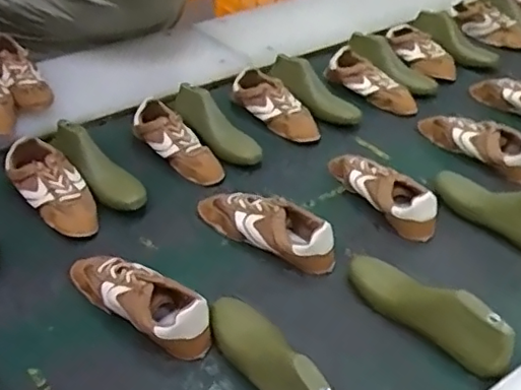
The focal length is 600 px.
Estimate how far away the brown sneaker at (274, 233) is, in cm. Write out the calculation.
Edges: (199, 201), (335, 262)
True span parallel to the image plane ≈ 24.5 cm
Span in pixels = √((335 - 199)² + (262 - 201)²) = 149 px
Distance = focal length × true span / span in pixels = 600 × 24.5 / 149 = 98.7 cm
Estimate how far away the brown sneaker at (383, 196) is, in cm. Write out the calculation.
Edges: (339, 155), (432, 236)
True span parallel to the image plane ≈ 21.8 cm
Span in pixels = √((432 - 339)² + (236 - 155)²) = 123 px
Distance = focal length × true span / span in pixels = 600 × 21.8 / 123 = 106.3 cm
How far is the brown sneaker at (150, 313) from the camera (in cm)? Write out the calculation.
Edges: (77, 260), (211, 347)
True span parallel to the image plane ≈ 22.5 cm
Span in pixels = √((211 - 77)² + (347 - 260)²) = 160 px
Distance = focal length × true span / span in pixels = 600 × 22.5 / 160 = 84.4 cm
